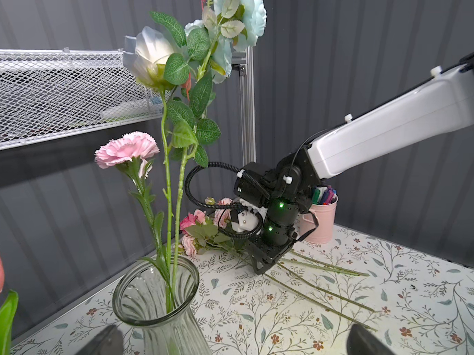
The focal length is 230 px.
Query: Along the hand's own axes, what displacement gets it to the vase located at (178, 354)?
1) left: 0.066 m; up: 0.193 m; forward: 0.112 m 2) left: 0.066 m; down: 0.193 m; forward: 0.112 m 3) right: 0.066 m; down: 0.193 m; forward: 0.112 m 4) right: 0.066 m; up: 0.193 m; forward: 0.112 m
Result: 2
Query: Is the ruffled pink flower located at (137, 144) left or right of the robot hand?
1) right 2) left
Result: 2
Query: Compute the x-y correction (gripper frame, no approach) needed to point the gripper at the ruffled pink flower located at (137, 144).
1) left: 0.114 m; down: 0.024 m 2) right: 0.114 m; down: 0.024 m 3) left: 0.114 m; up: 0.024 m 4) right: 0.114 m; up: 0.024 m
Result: 3
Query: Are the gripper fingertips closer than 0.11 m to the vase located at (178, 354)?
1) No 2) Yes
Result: 1
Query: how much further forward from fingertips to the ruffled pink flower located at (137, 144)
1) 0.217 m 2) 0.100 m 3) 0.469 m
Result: 1
